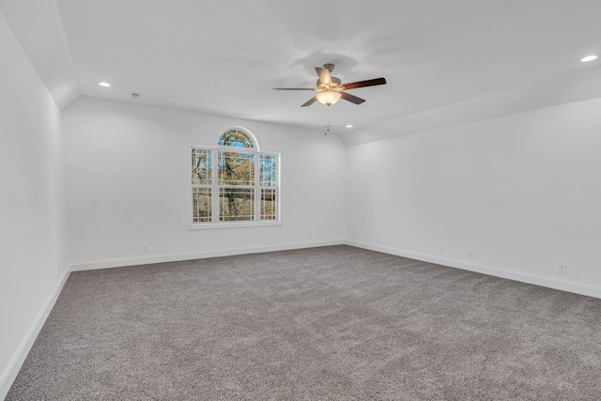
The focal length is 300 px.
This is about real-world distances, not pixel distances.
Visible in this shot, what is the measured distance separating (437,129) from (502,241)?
2.14 m

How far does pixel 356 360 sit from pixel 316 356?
0.29 metres

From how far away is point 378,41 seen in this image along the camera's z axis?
2756 mm

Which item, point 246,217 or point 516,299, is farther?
point 246,217

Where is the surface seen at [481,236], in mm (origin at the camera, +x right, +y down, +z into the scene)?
(2836, 560, 4656)

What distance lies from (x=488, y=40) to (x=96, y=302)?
476 cm

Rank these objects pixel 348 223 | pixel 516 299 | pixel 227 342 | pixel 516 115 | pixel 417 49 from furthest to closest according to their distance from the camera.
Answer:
pixel 348 223 → pixel 516 115 → pixel 516 299 → pixel 417 49 → pixel 227 342

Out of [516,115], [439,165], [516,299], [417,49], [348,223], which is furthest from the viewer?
[348,223]

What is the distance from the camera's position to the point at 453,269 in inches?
189

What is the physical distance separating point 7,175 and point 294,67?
2679 millimetres

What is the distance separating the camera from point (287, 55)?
304 centimetres

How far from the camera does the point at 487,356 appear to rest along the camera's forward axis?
2.24m

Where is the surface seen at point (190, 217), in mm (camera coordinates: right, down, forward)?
(-1981, 303, 5328)

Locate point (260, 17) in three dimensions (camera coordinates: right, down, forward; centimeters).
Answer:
(-32, -147, 238)

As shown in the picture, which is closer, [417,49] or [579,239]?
[417,49]

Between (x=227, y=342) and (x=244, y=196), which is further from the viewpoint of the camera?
(x=244, y=196)

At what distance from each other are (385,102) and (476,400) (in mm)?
3889

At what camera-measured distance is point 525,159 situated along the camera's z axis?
4172 mm

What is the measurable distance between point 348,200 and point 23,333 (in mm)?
5924

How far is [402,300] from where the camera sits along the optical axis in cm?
343

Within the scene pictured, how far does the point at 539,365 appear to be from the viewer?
83.7 inches

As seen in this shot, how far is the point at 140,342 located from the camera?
2.42 m

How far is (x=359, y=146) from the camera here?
22.3ft
